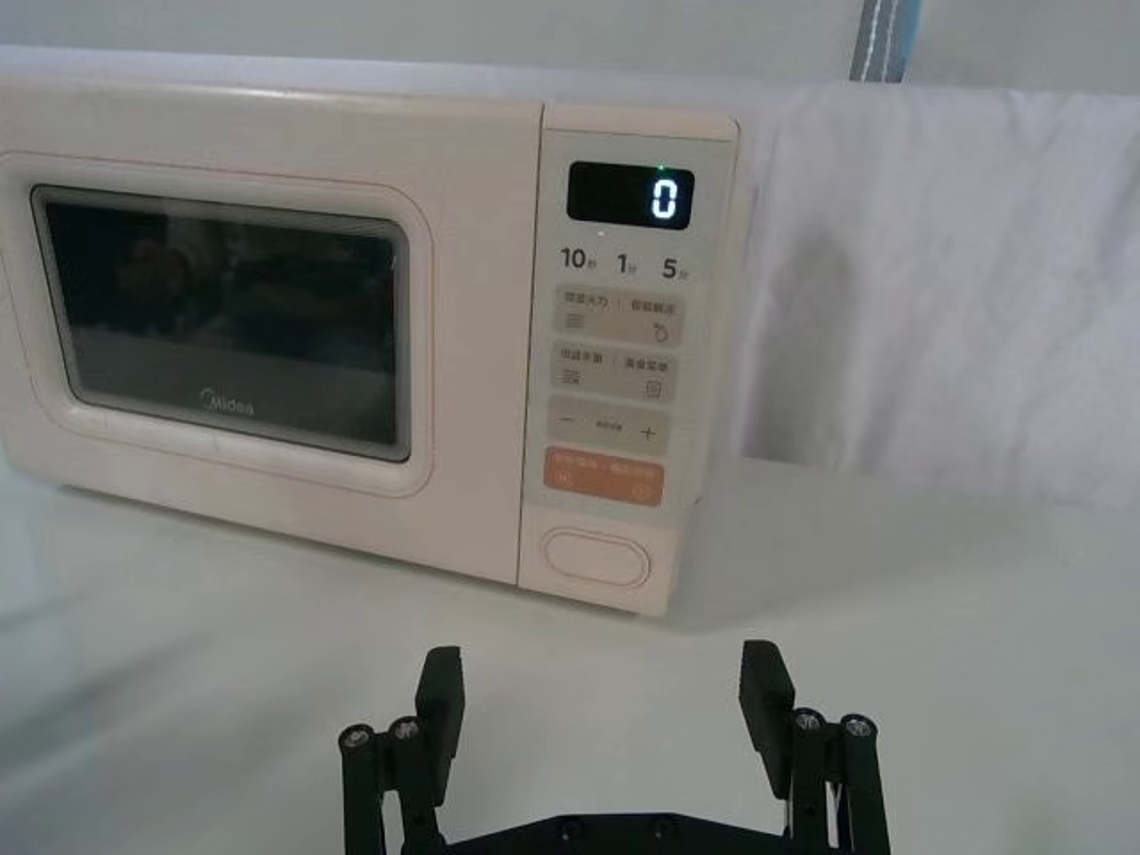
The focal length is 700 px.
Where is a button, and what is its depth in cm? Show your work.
Position in the image: (595, 554)
Edges: (542, 547), (648, 568)
Span in the image = sqrt((648 - 542)^2 + (568 - 547)^2) = 108 px
Real span: about 5.6 cm
Distance = focal length * real span / span in the image = 700 * 5.6 / 108 = 36.3 cm
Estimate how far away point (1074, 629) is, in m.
0.402
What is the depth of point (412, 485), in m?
0.375
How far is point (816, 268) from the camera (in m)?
0.607
